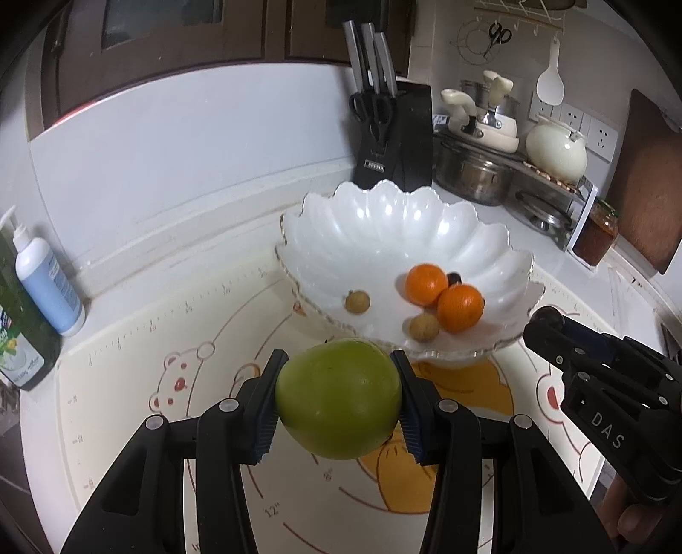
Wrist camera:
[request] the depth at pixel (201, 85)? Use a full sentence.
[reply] Along the camera's viewing axis, pixel (201, 85) is 8.9 inches out.
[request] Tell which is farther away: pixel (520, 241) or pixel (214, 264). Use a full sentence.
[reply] Of pixel (520, 241) and pixel (214, 264), the more distant from the viewpoint is pixel (520, 241).
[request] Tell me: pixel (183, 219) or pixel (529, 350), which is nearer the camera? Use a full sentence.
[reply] Measured from the camera, the closer of pixel (183, 219) and pixel (529, 350) is pixel (529, 350).
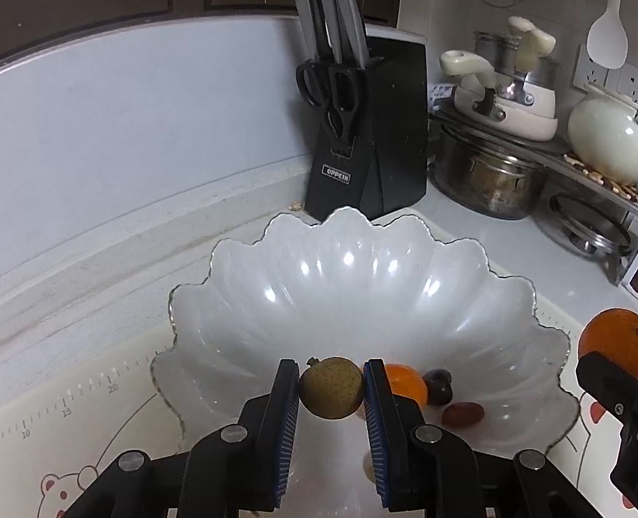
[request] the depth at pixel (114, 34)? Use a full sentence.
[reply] Along the camera's viewing axis, pixel (114, 34) is 8.6 inches out.
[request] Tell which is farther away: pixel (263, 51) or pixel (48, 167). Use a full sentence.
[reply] Of pixel (263, 51) and pixel (48, 167), the more distant from the viewpoint is pixel (263, 51).
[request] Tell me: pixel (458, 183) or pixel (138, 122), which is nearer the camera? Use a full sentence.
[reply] Measured from the camera, the closer of pixel (458, 183) and pixel (138, 122) is pixel (138, 122).
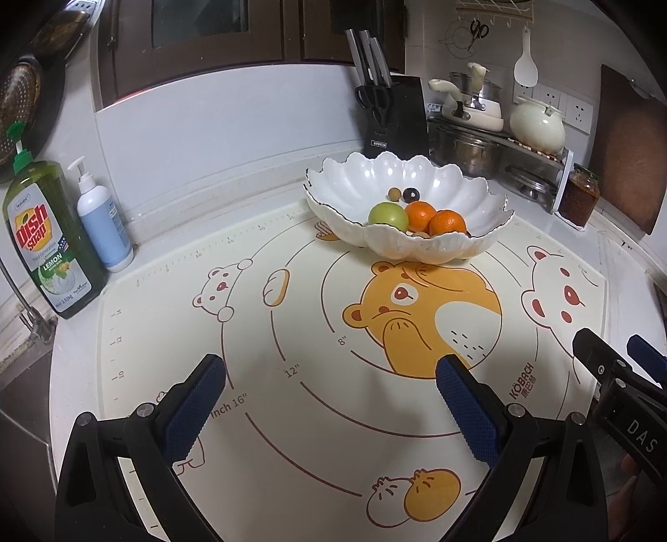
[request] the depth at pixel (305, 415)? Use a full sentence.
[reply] Along the camera's viewing axis, pixel (305, 415) is 6.6 inches out.
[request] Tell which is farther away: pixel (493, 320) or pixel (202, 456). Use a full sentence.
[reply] Of pixel (493, 320) and pixel (202, 456), the more distant from the viewpoint is pixel (493, 320).
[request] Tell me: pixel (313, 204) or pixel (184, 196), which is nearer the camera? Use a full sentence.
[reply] Measured from the camera, the closer of pixel (313, 204) and pixel (184, 196) is pixel (313, 204).
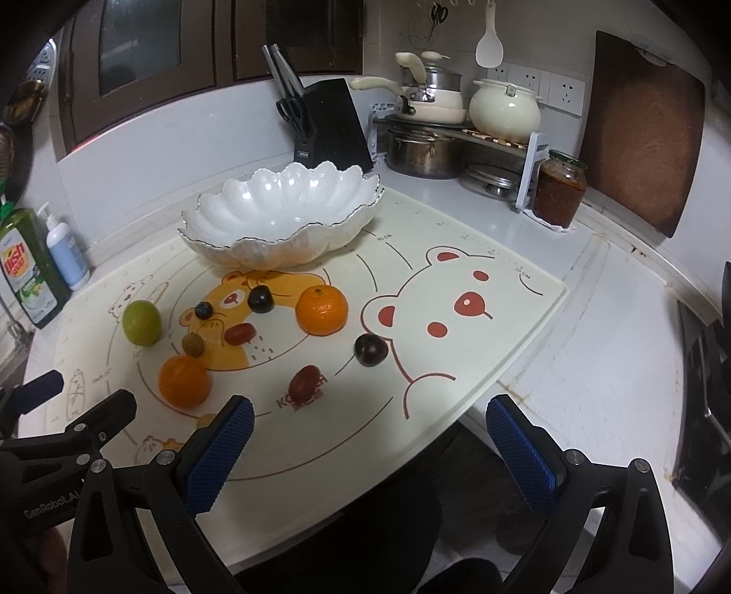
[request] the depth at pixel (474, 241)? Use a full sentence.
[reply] Along the camera's viewing axis, pixel (474, 241) is 15.1 inches out.
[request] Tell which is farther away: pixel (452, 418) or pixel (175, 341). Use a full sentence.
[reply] Of pixel (452, 418) and pixel (175, 341), the more distant from the viewpoint is pixel (175, 341).
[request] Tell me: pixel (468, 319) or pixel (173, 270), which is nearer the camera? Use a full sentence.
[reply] Measured from the camera, the closer of pixel (468, 319) and pixel (173, 270) is pixel (468, 319).
